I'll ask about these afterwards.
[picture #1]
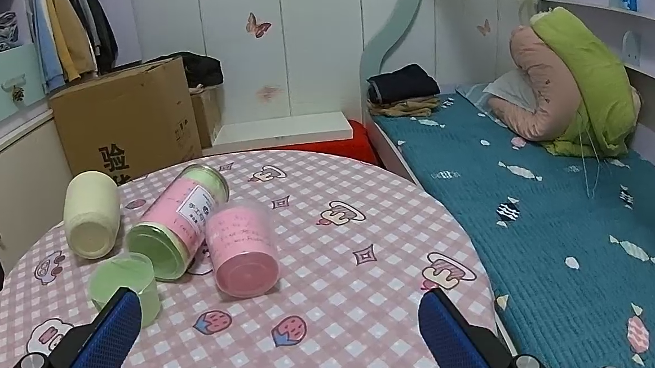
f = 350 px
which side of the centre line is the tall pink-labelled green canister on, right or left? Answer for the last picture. left
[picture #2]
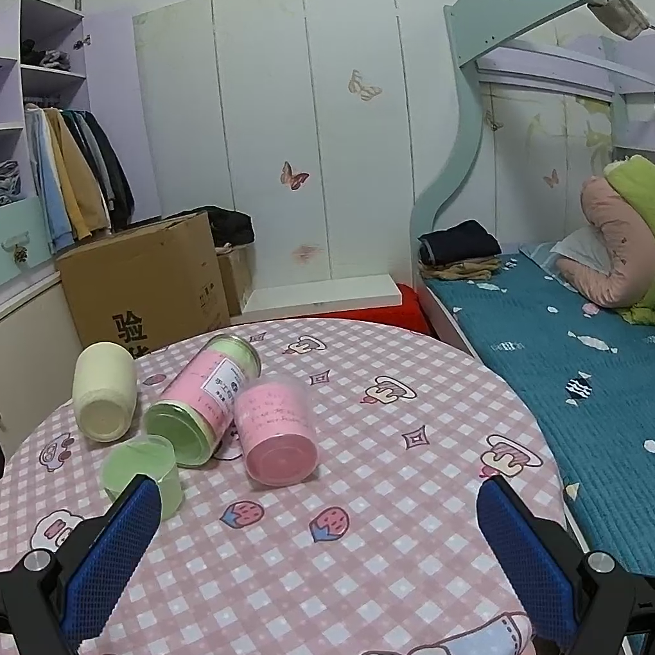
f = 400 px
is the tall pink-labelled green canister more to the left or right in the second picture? left
